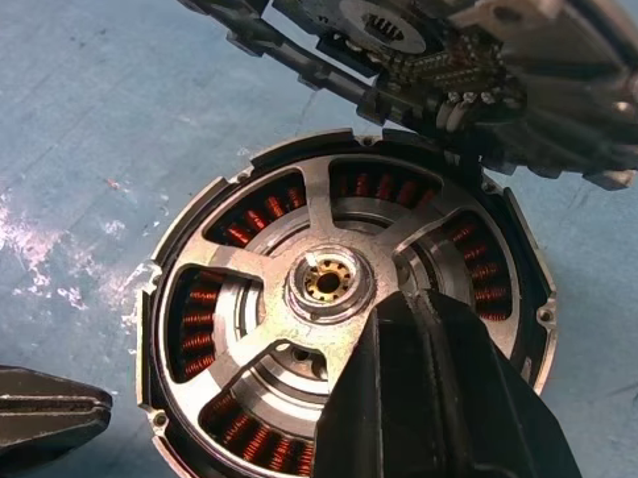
Depth to the spoked rotor seen at (334, 198), please.

13.5 cm.

How far is the surface at (352, 188) from me, looking through this camera?

13.6 cm.

What's the as-the-crow-flies distance from the surface at (500, 225) to the spoked rotor seen at (334, 198)?

4.2 cm.

which one closer to camera, the surface at (392, 134) or the surface at (164, 145)?

The surface at (392, 134).

Need the closer of the surface at (132, 123) and the surface at (500, 225) to the camera.

The surface at (500, 225).

The surface at (132, 123) to the surface at (352, 188), how far?

11.5 cm.

